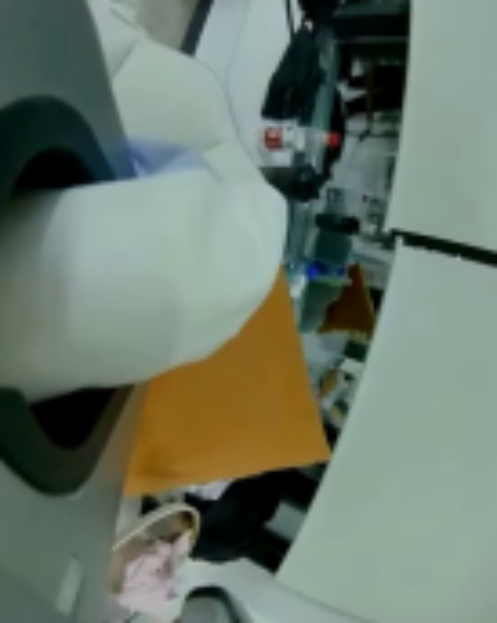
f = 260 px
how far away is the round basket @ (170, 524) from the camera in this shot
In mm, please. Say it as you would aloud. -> seven hundred ninety-nine millimetres
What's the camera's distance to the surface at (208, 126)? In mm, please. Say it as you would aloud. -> four hundred twelve millimetres
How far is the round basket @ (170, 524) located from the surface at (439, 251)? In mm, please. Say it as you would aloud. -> one thousand two hundred forty-six millimetres
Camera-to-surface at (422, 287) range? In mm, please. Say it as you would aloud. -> five hundred seventy-six millimetres
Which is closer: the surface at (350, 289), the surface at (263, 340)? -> the surface at (263, 340)
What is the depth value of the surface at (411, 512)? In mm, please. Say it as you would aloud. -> six hundred forty-five millimetres
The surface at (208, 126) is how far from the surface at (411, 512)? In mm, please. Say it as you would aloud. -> one thousand two hundred ten millimetres
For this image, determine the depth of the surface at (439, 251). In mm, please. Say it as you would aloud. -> five hundred forty-four millimetres
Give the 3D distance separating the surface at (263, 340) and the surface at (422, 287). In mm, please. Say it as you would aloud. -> four hundred sixty-seven millimetres
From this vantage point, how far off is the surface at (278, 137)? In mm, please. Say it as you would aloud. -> five hundred ninety millimetres
